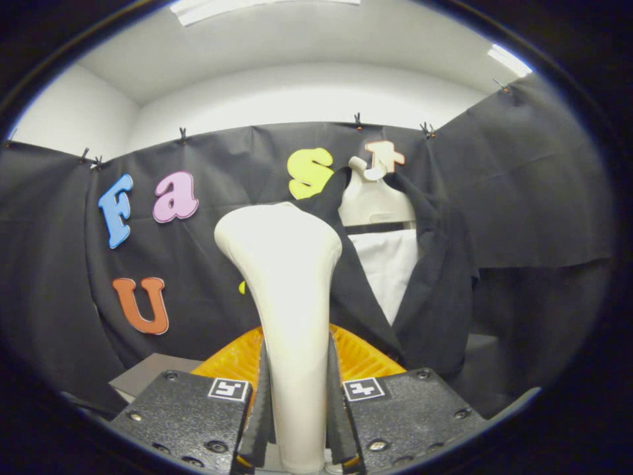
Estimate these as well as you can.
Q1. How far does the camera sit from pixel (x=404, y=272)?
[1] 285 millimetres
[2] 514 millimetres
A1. 1

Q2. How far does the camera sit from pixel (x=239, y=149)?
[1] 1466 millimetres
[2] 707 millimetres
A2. 2

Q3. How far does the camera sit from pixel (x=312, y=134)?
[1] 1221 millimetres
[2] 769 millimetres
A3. 2

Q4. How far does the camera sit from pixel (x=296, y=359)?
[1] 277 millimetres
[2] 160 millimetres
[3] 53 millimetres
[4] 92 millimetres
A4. 4

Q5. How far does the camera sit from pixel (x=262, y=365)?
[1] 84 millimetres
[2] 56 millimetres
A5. 1

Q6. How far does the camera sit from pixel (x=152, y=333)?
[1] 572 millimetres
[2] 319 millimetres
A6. 1

